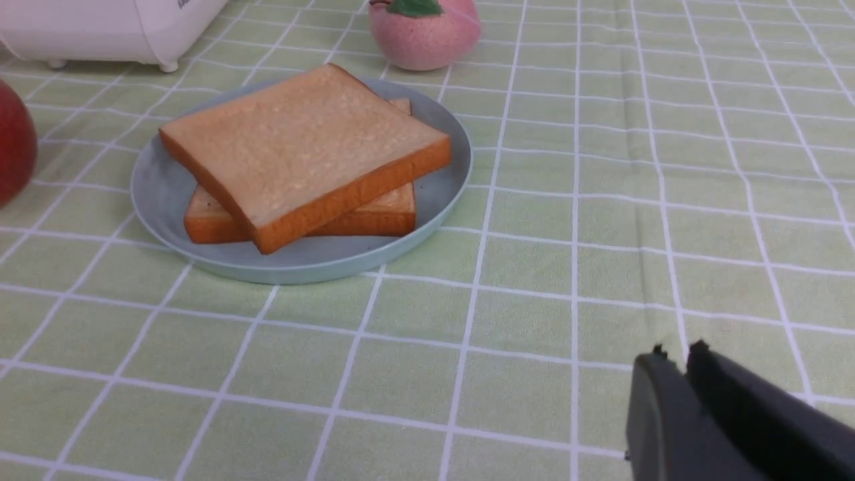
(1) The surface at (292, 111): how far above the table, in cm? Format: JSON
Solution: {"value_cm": 3.5}
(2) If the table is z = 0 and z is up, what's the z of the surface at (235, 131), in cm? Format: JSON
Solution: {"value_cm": 3.5}
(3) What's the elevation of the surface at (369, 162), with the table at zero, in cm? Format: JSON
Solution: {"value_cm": 3.5}
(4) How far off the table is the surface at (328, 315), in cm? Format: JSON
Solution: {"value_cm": 0.0}
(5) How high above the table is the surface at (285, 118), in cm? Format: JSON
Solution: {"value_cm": 3.5}
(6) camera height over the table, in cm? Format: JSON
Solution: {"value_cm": 21.3}
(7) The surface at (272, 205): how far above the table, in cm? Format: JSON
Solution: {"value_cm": 3.5}
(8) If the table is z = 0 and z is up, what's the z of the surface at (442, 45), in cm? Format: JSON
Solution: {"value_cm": 2.9}
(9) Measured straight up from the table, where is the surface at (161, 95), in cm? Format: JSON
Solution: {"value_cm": 0.0}
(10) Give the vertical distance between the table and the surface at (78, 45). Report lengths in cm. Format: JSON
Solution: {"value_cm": 3.3}
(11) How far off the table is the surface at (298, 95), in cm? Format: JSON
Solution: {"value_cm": 3.5}
